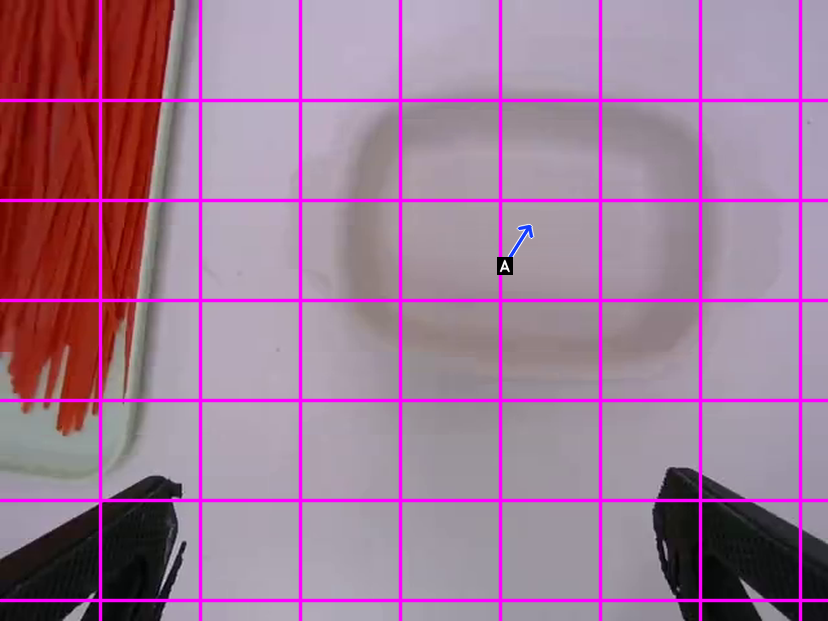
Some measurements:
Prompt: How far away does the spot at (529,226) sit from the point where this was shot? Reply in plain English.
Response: 0.288 m or so.

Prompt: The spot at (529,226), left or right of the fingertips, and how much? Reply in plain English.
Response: From here, 0.063 m right.

